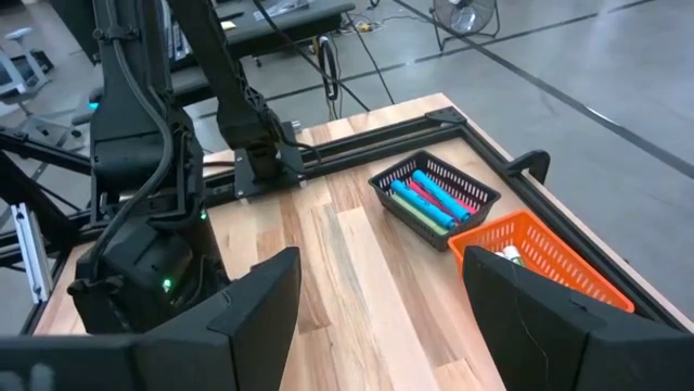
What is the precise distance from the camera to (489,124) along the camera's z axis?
2164 mm

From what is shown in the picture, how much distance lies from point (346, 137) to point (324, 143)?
0.044m

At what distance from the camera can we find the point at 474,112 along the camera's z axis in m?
2.282

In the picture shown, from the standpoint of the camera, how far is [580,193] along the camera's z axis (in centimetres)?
163.4

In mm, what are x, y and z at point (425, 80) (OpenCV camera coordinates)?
(599, -893, 2702)

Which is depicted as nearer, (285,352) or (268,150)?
(285,352)

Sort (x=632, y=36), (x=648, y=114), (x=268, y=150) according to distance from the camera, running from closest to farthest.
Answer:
(x=268, y=150)
(x=648, y=114)
(x=632, y=36)

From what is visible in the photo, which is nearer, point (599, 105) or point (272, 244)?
point (272, 244)

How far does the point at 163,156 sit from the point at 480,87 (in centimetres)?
260.3

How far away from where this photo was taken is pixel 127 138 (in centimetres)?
27.5

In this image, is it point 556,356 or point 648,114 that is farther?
point 648,114

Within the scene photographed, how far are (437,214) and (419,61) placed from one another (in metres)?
2.801

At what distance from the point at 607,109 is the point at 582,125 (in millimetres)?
246

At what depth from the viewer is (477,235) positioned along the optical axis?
0.424 meters

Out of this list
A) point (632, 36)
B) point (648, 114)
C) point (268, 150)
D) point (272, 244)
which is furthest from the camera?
point (632, 36)

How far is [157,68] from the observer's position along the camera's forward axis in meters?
0.289

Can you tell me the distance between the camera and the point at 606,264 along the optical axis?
1.335ft

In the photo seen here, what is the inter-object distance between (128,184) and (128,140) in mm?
34

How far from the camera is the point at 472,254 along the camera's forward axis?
0.100 metres

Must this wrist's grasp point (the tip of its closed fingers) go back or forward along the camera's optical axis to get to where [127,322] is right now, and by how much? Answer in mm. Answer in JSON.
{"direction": "forward", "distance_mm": 130}

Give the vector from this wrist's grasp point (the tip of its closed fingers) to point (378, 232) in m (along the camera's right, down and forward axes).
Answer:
(0.035, 0.034, 0.410)

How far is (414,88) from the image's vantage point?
104.02 inches

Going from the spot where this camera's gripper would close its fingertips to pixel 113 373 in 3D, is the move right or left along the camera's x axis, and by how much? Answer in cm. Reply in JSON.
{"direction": "left", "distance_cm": 3.5}

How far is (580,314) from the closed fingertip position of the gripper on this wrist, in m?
0.056

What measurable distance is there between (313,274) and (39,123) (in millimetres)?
3402

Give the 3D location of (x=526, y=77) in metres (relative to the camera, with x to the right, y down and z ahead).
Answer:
(1.283, -0.857, 2.509)

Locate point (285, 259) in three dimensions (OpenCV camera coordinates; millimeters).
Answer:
(-17, 17, 96)
